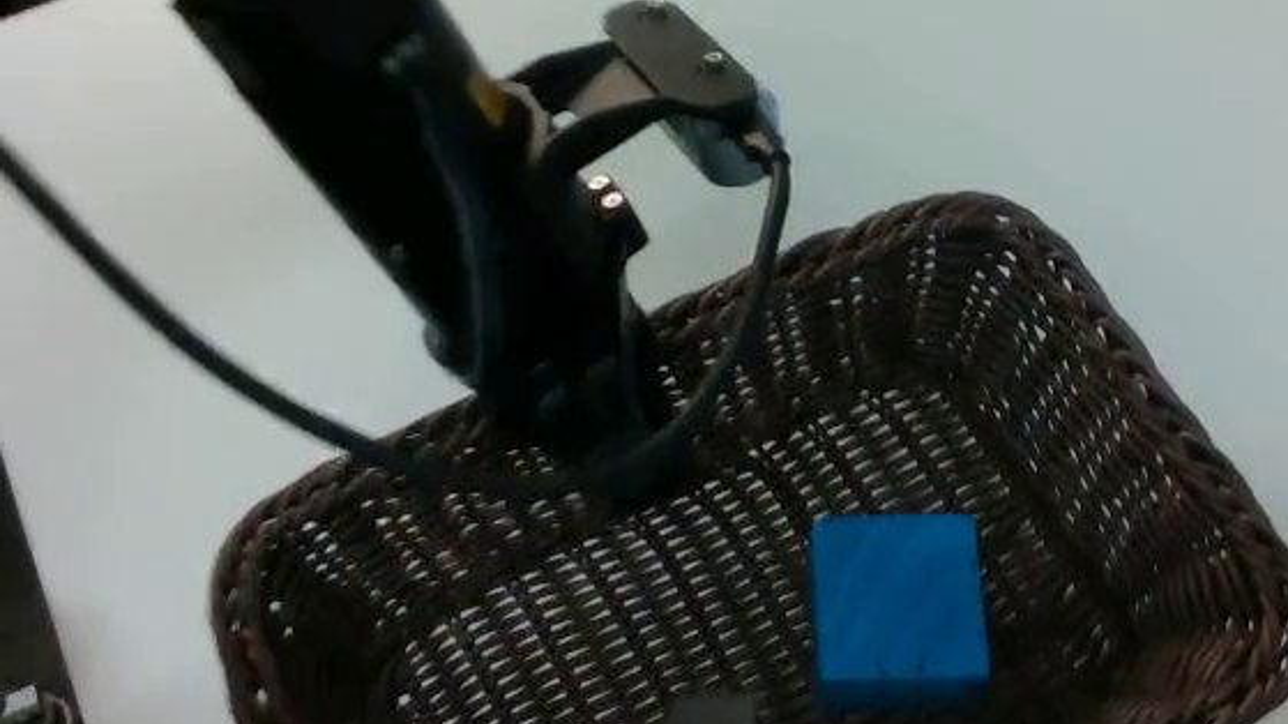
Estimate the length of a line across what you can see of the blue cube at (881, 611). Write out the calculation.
Physical size ≈ 5.5 cm
Endpoints: (811, 614), (984, 607)
Apparent size = √((984 − 811)² + (614 − 607)²) = 173 px
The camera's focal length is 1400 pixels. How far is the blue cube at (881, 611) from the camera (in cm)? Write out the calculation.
Depth = focal length × physical size ÷ apparent size = 1400 × 5.5 ÷ 173 = 44.5 cm
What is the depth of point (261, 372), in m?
0.647
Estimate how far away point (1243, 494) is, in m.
0.457
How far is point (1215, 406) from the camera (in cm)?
64.4
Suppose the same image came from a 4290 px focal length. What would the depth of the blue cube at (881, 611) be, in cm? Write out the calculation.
Depth = focal length × physical size ÷ apparent size = 4290 × 5.5 ÷ 173 = 136.4 cm
